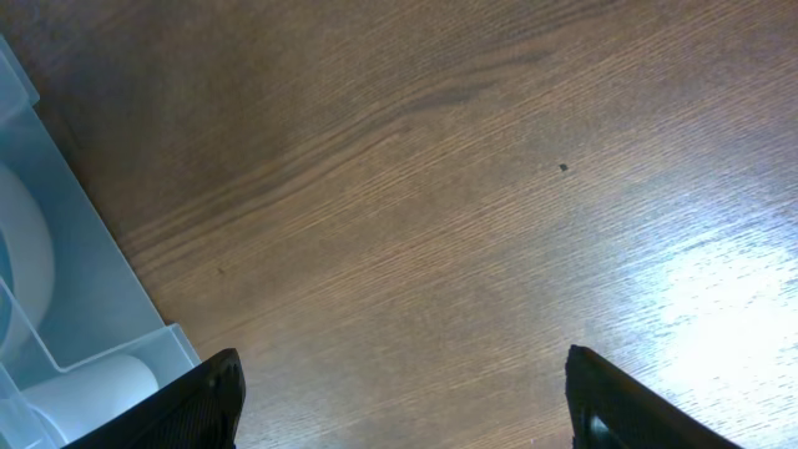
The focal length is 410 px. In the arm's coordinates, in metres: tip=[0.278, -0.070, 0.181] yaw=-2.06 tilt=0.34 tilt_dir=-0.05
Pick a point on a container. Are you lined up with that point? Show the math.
Container: at (90, 347)
Where the gripper would land: (437, 239)
Gap right in the image ≈ -0.292 m
Gap up in the image ≈ -0.101 m
Image right, in the arm's axes = (cos(yaw), sin(yaw)) = (cos(-2.06), sin(-2.06)) = (-0.470, -0.883)
Image up, in the arm's axes = (-sin(yaw), cos(yaw)) = (0.883, -0.470)
Move = gap right × image right + gap up × image up = -0.292 × (-0.470, -0.883) + (-0.101) × (0.883, -0.470) = (0.048, 0.305) m
New position = tip + move = (0.278, -0.070) + (0.048, 0.305) = (0.326, 0.235) m
Length of the move = √(0.048² + 0.305²) = 0.309 m
Lined up (within 0.02 m)? 0.309 ≥ 0.02, so no
